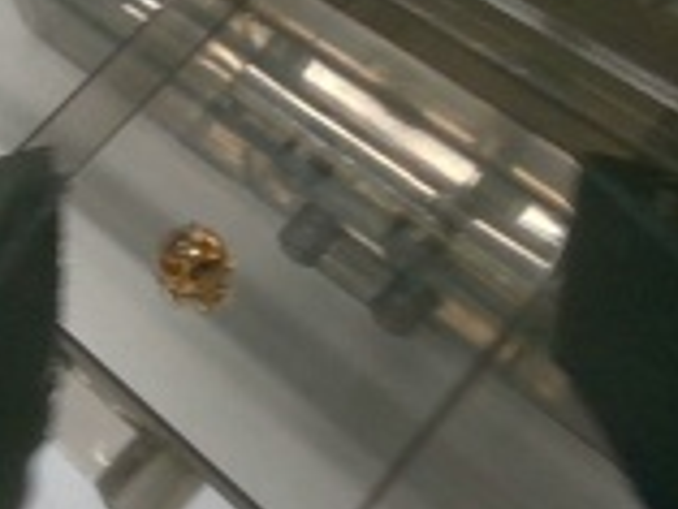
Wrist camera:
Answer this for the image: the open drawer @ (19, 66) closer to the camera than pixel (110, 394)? Nope
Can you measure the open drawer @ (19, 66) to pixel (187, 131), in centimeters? 5.7
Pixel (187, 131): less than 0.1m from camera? Nope
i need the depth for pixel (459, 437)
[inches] 8.3
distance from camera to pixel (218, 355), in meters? 0.218
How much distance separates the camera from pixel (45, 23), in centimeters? 23.3
